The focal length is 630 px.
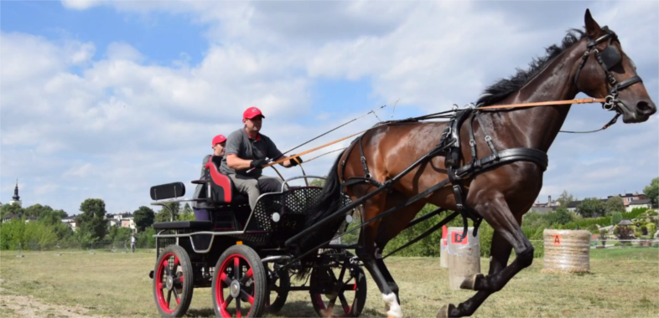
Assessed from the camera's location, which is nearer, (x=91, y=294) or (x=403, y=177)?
(x=403, y=177)

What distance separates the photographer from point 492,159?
196 inches

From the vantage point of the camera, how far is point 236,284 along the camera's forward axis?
21.2ft

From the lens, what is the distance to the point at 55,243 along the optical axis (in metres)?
38.5

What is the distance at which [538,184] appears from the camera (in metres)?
5.01

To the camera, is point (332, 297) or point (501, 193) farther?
point (332, 297)

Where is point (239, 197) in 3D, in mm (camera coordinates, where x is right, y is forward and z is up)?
(-987, 6855, -427)

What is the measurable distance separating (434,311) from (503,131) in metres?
3.23

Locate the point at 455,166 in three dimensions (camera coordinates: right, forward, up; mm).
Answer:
(1050, 5211, -66)

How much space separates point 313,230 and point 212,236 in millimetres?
1177

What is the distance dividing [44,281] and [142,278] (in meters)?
2.11

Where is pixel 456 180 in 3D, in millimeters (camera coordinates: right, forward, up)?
(1049, 5168, -177)

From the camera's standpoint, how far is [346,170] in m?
6.56

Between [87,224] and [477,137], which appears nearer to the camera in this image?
[477,137]

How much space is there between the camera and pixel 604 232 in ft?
143

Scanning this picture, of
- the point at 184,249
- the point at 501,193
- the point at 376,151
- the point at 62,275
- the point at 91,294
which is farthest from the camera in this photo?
the point at 62,275

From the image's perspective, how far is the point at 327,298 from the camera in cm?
795

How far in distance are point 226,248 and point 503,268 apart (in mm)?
3348

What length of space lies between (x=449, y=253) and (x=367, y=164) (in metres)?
5.63

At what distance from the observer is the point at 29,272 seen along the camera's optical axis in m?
14.6

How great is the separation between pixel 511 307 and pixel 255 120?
3.90 metres

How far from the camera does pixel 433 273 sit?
14.7 m

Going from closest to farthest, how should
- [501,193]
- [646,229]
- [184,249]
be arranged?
[501,193], [184,249], [646,229]
